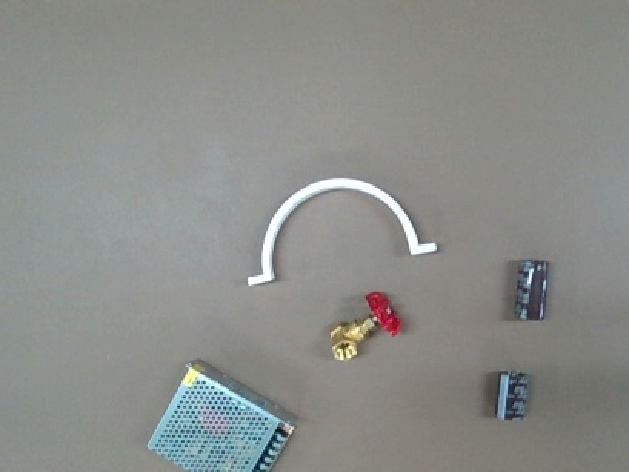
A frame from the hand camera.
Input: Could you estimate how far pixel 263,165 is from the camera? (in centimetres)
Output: 65.4 centimetres
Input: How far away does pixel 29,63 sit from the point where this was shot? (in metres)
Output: 0.691 metres
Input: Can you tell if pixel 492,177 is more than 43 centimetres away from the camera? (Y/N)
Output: Y
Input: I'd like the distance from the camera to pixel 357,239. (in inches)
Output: 25.2 inches
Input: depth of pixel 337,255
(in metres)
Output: 0.641 metres
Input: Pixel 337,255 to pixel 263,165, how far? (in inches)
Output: 4.9 inches
